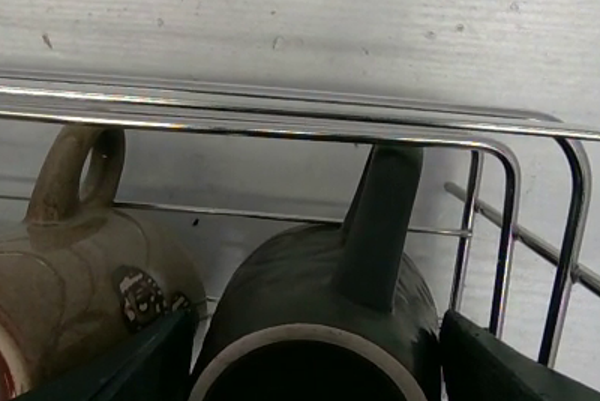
Query: In image pixel coordinates, with x growing rightward, does the brown cup at [6, 317] have a larger x value than the black cup at [320, 362]? Answer in JSON.
Result: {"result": "no"}
Query: If someone said the brown cup at [6, 317] is to the right of the black cup at [320, 362] in this photo, would they be wrong? Answer in JSON.
Result: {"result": "yes"}
